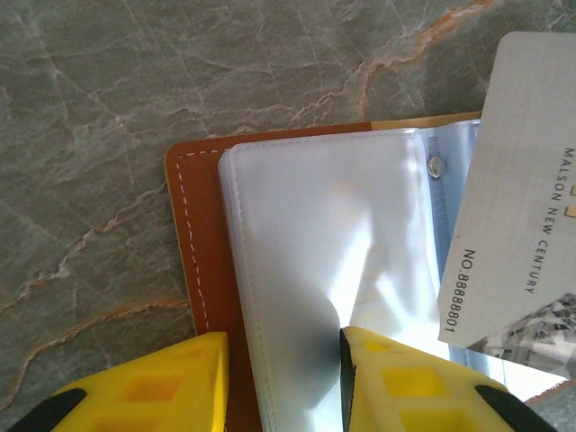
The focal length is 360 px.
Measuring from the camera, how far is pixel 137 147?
0.089 m

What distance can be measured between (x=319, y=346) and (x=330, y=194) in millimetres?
41

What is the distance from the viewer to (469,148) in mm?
106

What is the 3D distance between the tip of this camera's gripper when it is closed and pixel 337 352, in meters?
0.015

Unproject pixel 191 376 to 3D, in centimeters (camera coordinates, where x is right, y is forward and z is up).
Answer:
(-1.8, 6.8, -3.1)

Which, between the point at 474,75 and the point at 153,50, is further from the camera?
the point at 474,75

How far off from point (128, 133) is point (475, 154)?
3.62 inches

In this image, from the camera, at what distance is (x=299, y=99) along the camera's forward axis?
0.102 meters

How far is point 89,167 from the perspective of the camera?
0.282ft

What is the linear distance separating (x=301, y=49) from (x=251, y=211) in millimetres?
52

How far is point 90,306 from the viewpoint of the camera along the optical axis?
0.284 ft

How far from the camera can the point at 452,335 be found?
102mm

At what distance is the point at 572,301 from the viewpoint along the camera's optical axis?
89 mm

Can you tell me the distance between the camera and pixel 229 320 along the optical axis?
9.4cm

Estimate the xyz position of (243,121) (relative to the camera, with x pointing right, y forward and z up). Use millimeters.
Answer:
(-11, 97, 26)

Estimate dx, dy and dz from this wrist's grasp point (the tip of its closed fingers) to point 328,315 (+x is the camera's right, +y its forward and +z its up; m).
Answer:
(0.011, 0.002, 0.008)

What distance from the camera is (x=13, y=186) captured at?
8.1cm

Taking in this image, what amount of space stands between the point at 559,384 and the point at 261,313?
127mm

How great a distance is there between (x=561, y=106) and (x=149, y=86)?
0.338 feet

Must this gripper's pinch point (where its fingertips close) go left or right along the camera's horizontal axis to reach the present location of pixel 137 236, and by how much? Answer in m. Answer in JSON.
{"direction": "left", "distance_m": 0.038}

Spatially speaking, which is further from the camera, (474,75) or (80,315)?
(474,75)

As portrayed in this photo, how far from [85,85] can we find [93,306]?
0.054 meters

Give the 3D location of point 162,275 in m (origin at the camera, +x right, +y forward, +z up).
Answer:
(-0.031, 0.091, -0.015)

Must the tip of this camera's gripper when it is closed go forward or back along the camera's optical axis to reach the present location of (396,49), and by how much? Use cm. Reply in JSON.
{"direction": "forward", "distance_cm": 1.8}

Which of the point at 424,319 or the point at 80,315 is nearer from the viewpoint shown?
the point at 80,315
